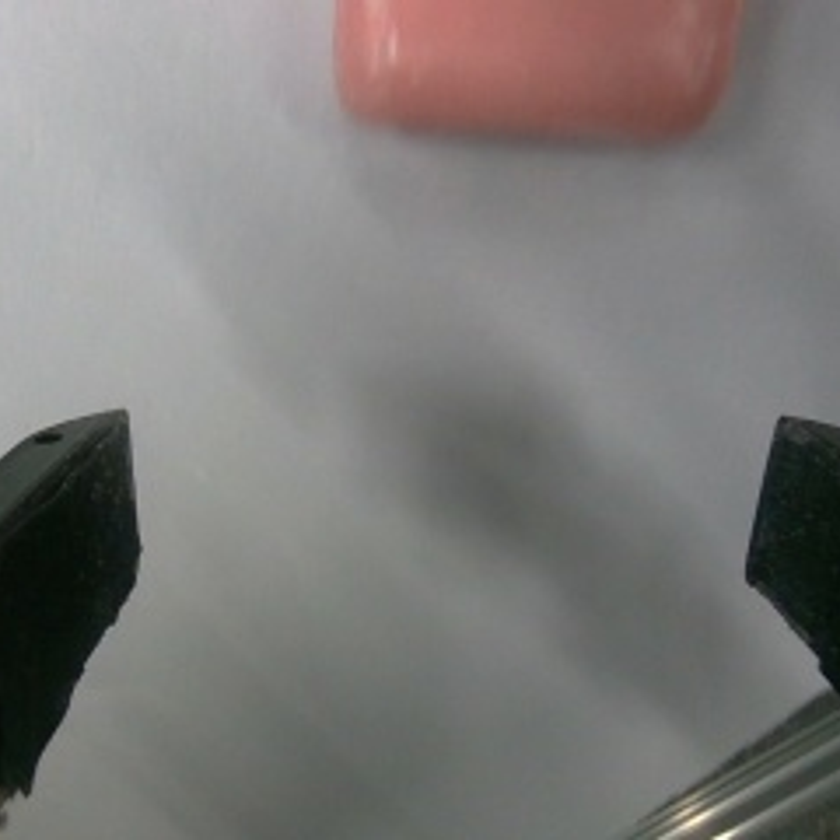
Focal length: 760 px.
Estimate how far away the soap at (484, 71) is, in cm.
10.0
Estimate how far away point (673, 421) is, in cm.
14.0
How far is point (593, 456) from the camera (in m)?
0.142
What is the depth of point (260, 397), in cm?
14.3
